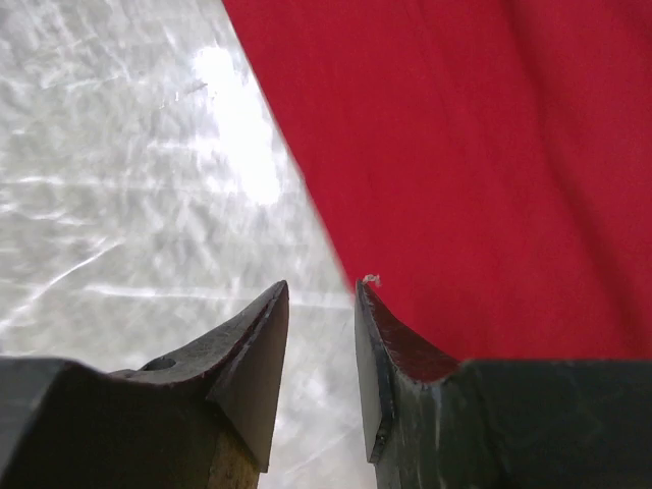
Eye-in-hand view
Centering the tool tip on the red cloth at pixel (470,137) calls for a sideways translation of 9 centimeters to the right.
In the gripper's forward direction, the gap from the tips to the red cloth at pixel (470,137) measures 12 centimeters.
